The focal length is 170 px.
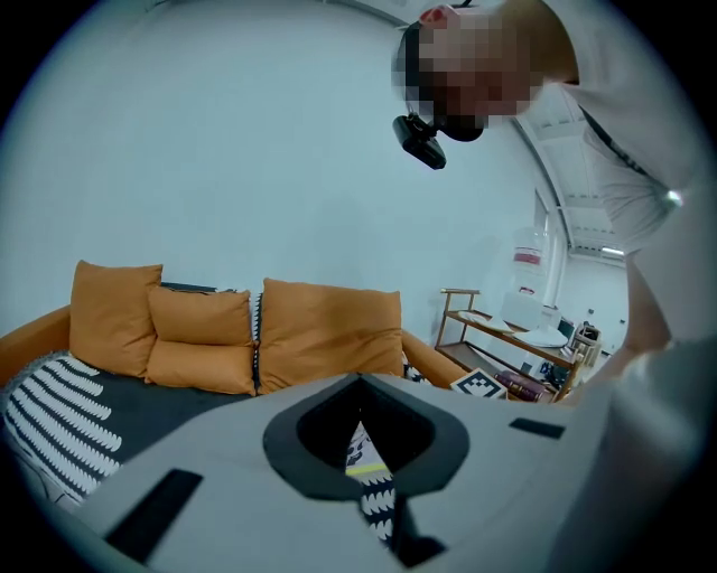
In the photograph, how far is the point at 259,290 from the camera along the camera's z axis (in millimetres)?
608

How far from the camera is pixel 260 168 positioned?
512 millimetres

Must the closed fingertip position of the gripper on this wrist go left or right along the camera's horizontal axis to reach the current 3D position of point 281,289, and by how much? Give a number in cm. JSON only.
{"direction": "left", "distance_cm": 24.3}

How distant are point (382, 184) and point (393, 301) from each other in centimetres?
54.2

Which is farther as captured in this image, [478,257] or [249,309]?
[478,257]

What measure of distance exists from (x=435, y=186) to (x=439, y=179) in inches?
2.56

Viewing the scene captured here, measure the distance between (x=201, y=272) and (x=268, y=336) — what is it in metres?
0.383

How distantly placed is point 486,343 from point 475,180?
1376 millimetres

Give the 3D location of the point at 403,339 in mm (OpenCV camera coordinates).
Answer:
(216, 232, 727)

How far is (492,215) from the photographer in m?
1.073

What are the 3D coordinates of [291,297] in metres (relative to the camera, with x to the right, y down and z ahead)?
(-0.200, 0.028, 0.509)

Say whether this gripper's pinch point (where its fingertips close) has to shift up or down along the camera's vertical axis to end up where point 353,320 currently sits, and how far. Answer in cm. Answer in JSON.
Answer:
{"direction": "down", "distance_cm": 5.3}

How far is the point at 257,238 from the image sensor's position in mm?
575

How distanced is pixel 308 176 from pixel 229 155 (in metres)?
0.330

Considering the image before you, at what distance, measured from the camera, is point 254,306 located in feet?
1.836

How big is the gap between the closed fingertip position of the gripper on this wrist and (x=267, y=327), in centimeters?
46.7

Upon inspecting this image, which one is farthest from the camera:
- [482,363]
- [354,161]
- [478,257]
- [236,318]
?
[478,257]

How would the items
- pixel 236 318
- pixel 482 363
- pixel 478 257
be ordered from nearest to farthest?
pixel 236 318 → pixel 482 363 → pixel 478 257

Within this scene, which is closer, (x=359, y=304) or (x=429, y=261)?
(x=359, y=304)

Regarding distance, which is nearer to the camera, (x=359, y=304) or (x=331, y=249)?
(x=359, y=304)

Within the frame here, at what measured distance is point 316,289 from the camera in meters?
0.541

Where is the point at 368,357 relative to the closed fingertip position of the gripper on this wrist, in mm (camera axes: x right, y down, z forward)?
(33, 177, 426)

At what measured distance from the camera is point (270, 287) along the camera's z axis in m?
0.513

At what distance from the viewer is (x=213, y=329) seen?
1.321 ft

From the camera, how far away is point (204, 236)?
1.609 feet

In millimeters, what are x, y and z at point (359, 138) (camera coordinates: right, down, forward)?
(15, -678, 613)

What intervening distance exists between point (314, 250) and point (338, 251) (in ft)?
0.346
